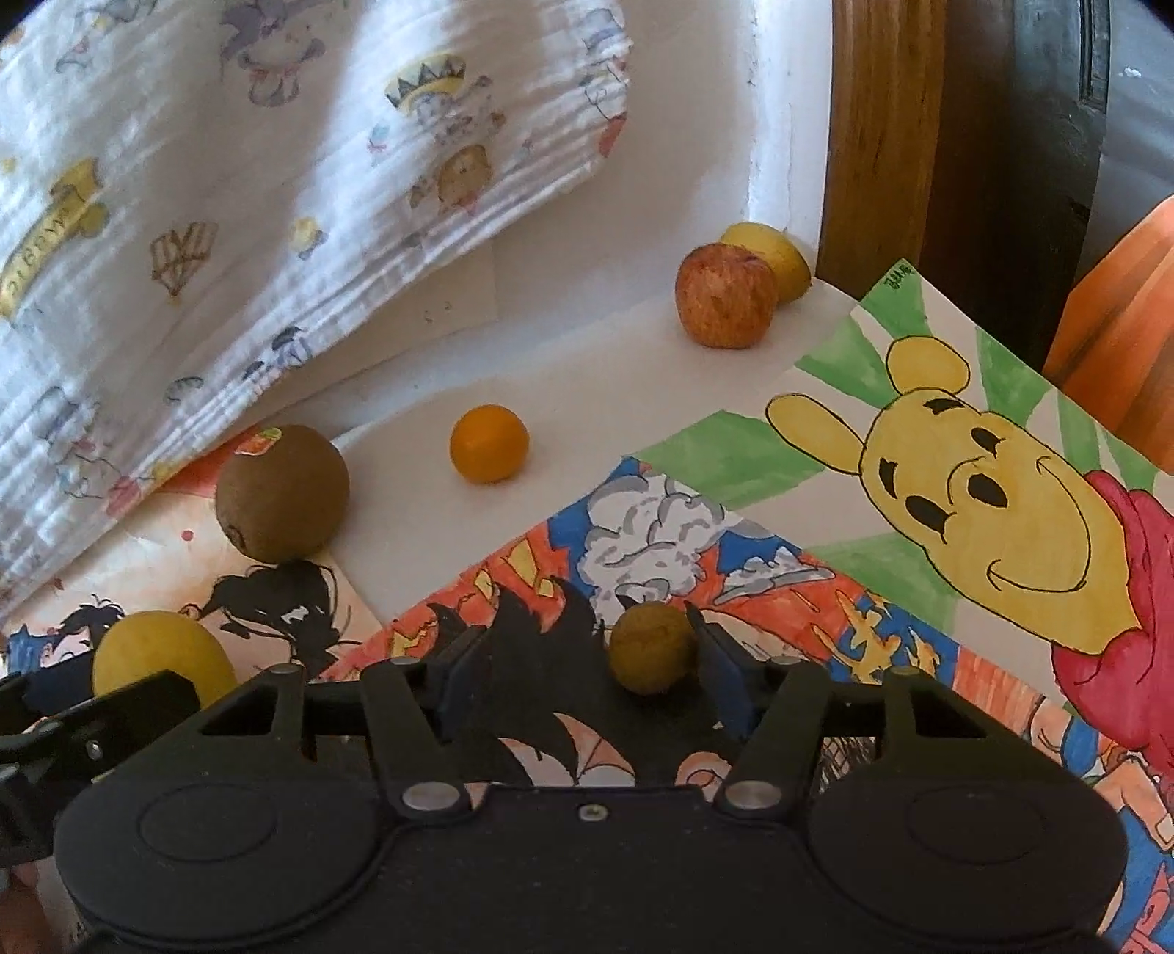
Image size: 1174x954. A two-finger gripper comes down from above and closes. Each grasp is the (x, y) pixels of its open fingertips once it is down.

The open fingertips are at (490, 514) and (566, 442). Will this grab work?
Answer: No

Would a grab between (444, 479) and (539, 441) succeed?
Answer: Yes

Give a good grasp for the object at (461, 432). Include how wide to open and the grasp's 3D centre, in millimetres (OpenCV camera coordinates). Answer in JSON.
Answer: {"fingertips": [[431, 470], [553, 447]], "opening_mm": 55, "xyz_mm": [-44, -21, 237]}

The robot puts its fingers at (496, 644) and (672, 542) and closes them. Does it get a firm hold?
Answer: No

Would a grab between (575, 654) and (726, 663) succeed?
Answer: Yes

